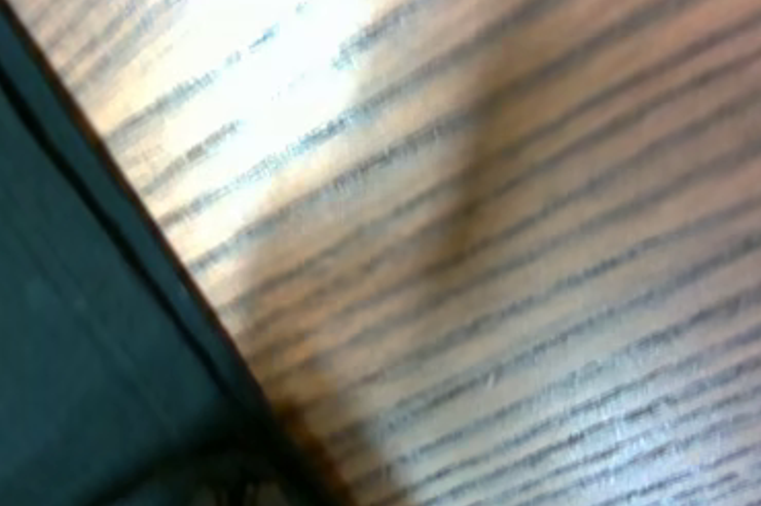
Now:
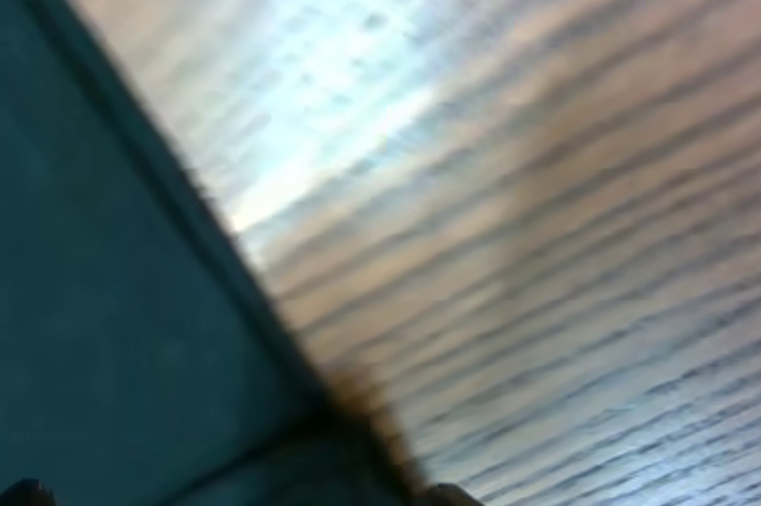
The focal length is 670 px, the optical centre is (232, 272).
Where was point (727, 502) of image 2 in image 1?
[736, 481]
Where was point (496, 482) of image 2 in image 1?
[442, 464]
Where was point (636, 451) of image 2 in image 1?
[623, 416]
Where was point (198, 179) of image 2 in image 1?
[49, 62]
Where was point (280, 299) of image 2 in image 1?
[164, 224]
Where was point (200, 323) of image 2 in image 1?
[64, 260]
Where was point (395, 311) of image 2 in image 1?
[314, 238]
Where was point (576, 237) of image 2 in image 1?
[556, 131]
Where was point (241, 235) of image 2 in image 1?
[109, 138]
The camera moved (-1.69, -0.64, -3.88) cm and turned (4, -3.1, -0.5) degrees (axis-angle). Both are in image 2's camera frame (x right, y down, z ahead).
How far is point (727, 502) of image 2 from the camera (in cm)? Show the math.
Same point in image 1: (736, 481)
Lens distortion: small
Without the rotation = (736, 481) rotated by (-4, 3.1, 0.5) degrees = (807, 549)
Parallax in x = 807 - 727 = 80 px
Pixels from centre = 807 - 232 = 575 px
Depth = (focal length * move right - pixels from centre * move ahead) / parallax = (670 * (-1.69) - 575 * (-3.88)) / 80 = (-1132.3 - (-2231)) / 80 = 1098.7 / 80 = 13.7 cm
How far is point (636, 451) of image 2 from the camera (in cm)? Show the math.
Same point in image 1: (623, 416)
Lens distortion: small
Without the rotation = (623, 416) rotated by (-4, 3.1, 0.5) degrees = (680, 475)
Parallax in x = 680 - 636 = 44 px
Pixels from centre = 680 - 232 = 448 px
Depth = (focal length * move right - pixels from centre * move ahead) / parallax = (670 * (-1.69) - 448 * (-3.88)) / 44 = (-1132.3 - (-1738.24)) / 44 = 605.94 / 44 = 13.8 cm
